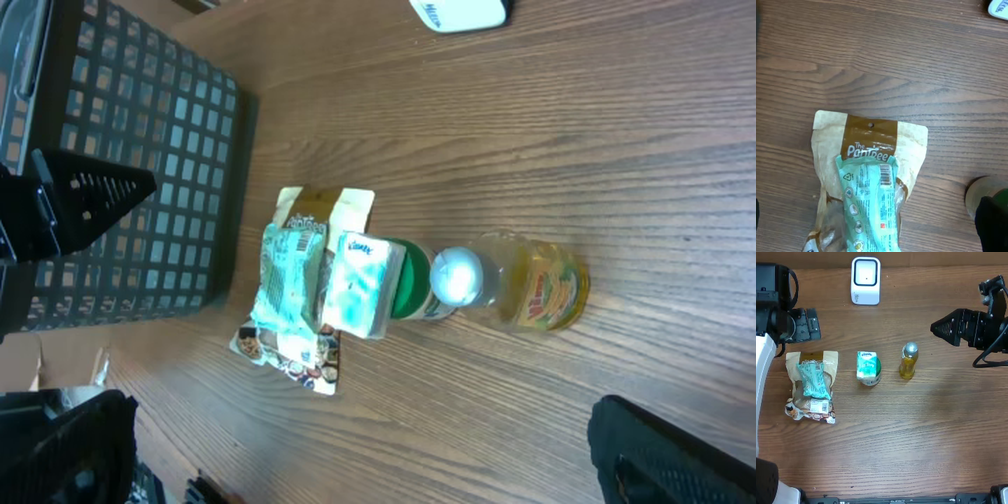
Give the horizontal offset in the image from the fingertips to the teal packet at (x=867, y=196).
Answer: Measured sideways from the fingers, the position of the teal packet at (x=867, y=196) is 0.004 m right.
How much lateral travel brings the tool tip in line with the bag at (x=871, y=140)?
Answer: To be in line with the bag at (x=871, y=140), the fingertips should slide 0.009 m right.
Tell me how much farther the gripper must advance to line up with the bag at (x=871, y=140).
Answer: The bag at (x=871, y=140) lies ahead of the gripper tips, along the gripper axis, by 0.183 m.
